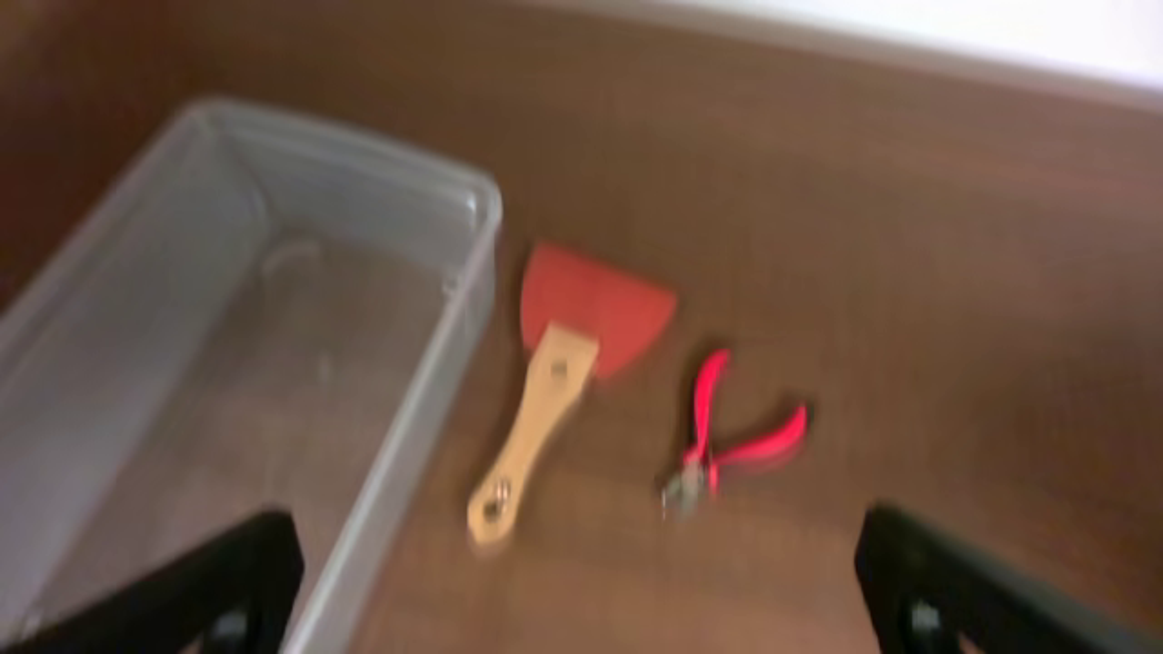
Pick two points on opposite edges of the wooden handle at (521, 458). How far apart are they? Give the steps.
Actual span ≈ 13.6 cm
Endpoints: (481, 551), (575, 333)
Span in the image = √((575 - 481)² + (551 - 333)²) = 237 px
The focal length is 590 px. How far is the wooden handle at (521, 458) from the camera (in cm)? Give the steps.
Distance from the camera = focal length × actual span / span in the image = 590 × 13.6 / 237 = 33.9 cm
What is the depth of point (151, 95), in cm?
44.8
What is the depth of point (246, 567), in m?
0.08
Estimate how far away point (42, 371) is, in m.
0.31
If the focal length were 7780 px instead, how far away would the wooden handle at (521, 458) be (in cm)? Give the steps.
Distance from the camera = focal length × actual span / span in the image = 7780 × 13.6 / 237 = 446.4 cm
